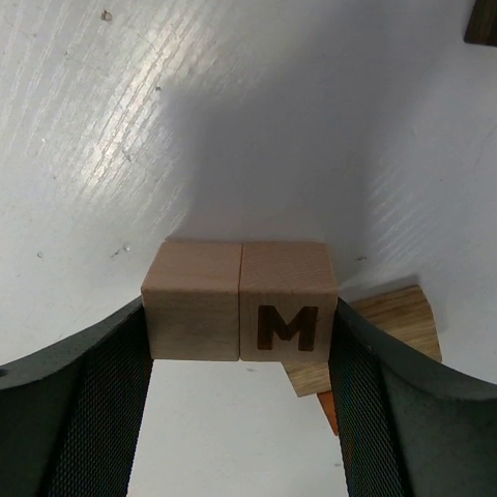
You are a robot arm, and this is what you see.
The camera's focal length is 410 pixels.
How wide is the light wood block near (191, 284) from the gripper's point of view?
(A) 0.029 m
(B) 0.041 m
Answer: (A)
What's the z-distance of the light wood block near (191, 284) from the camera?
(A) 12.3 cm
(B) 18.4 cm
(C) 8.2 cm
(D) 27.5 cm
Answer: (A)
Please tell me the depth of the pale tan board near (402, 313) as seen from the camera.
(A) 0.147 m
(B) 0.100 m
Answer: (A)
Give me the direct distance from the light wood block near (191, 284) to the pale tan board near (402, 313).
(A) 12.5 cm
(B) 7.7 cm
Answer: (B)
